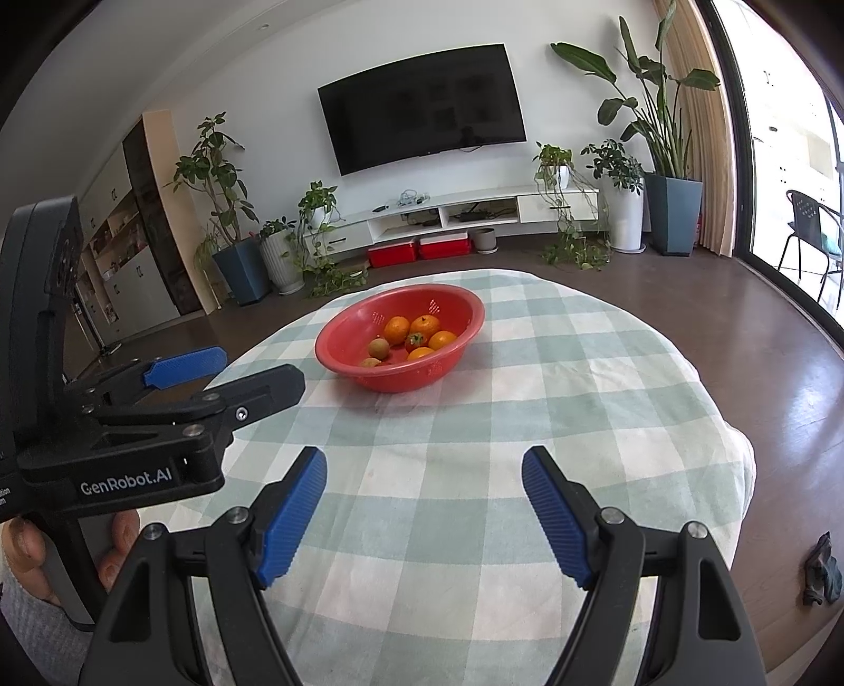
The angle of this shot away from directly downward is 59 deg.
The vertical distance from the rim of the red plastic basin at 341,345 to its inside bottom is 0.055 m.
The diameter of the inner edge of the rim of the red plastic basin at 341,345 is 0.182 m.
